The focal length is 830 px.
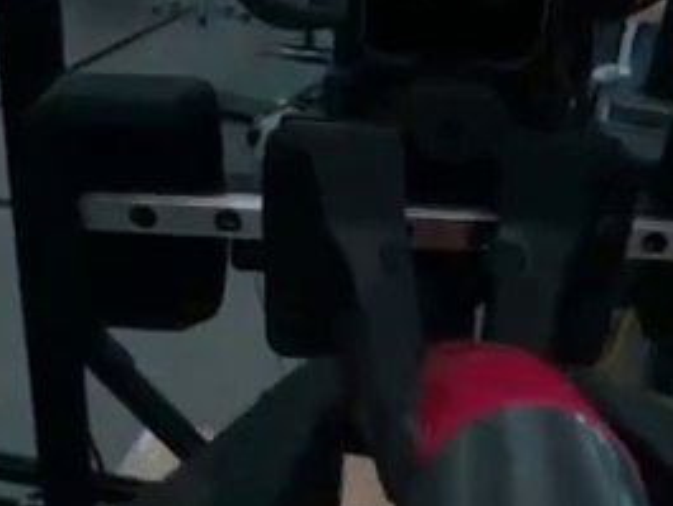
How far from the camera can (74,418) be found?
70.4 cm

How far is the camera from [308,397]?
0.304 feet

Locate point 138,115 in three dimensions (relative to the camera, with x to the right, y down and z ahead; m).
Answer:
(-0.047, -0.033, 0.201)

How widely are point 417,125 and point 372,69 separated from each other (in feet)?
0.066

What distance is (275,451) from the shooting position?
0.078 meters

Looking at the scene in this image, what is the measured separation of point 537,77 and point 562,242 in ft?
0.220

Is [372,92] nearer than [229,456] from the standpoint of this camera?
No

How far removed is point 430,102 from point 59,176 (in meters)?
0.093

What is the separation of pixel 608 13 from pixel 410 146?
2.75 inches

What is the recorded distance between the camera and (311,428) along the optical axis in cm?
8.5

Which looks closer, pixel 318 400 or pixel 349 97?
pixel 318 400

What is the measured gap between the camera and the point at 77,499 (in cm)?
74.8

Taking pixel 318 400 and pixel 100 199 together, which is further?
pixel 100 199

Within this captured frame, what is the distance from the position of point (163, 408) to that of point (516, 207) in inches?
22.52

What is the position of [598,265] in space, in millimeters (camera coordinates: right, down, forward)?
(54, 3, 166)

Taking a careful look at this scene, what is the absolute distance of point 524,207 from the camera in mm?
169

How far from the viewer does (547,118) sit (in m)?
0.208

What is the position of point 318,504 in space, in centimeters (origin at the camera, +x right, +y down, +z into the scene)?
(-0.2, 2.5, 8.3)

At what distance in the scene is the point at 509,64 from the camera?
0.686 ft

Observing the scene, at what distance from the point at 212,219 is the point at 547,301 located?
0.319ft

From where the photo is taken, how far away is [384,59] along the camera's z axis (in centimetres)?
20.8
